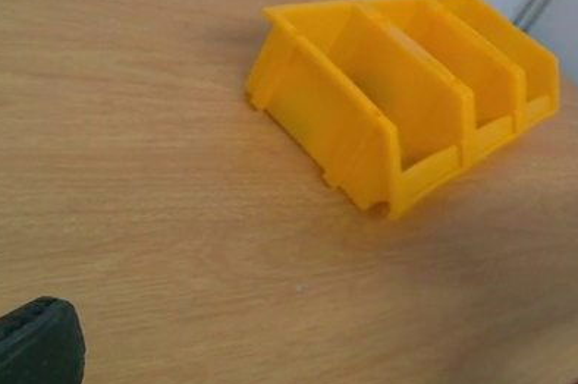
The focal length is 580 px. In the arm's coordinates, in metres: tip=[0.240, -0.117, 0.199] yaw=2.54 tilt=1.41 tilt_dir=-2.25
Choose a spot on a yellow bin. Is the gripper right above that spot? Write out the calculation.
Yellow bin: at (396, 90)
Going straight down, the gripper lands: below the picture
Error right in the picture ≈ 0.118 m
Error up in the picture ≈ 0.371 m
Picture right, in the arm's axes = (cos(yaw), sin(yaw)) = (cos(2.54), sin(2.54)) = (-0.824, 0.566)
Picture up, in the arm's axes = (-sin(yaw), cos(yaw)) = (-0.566, -0.824)
Move = error right · picture right + error up · picture up = 0.118 · (-0.824, 0.566) + 0.371 · (-0.566, -0.824) = (-0.307, -0.239) m
Goal = tip + move = (0.240, -0.117) + (-0.307, -0.239) = (-0.067, -0.356) m
Distance to move = √((-0.307)² + (-0.239)²) = 0.389 m
Lined up (within 0.02 m)? 0.389 ≥ 0.02, so no
